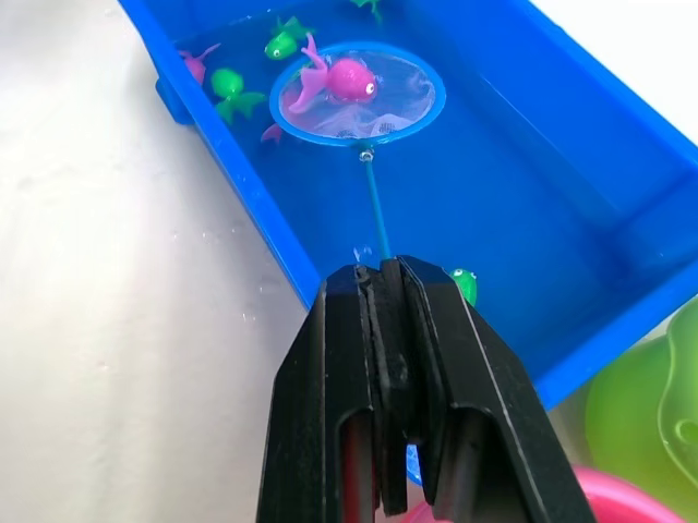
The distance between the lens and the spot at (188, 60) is 0.26 m.
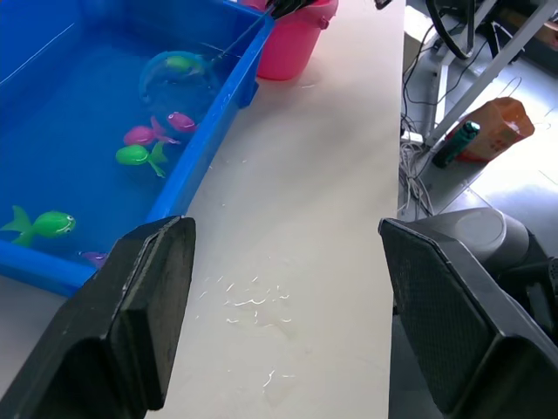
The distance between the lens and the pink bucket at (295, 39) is 0.34 m.
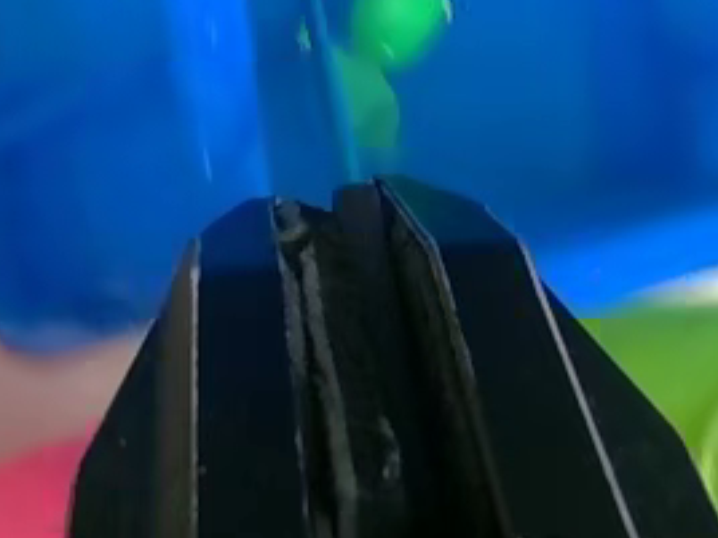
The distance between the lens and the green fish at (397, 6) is 0.19 m.
